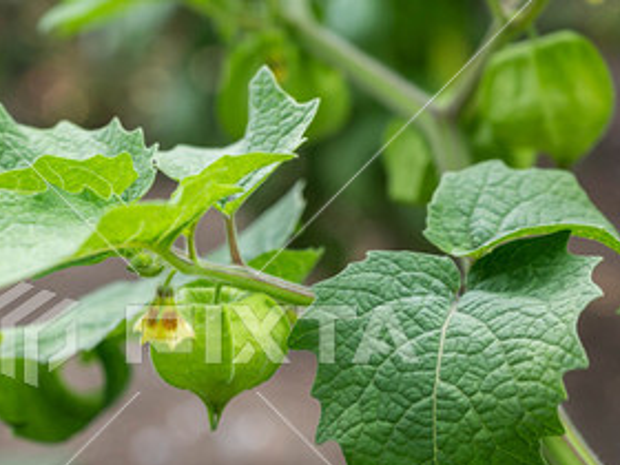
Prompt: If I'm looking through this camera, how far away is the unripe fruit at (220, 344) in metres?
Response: Roughly 0.313 metres from the viewpoint.

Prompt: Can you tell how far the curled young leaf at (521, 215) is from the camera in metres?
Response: Depth: 0.335 metres.

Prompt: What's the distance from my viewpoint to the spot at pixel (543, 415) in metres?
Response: Depth: 0.301 metres.

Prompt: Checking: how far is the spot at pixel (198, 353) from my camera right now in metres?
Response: That's 0.315 metres.

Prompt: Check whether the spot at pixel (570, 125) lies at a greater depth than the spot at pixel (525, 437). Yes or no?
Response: yes

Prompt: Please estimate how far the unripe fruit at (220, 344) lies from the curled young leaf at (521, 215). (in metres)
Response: 0.070 metres or so.

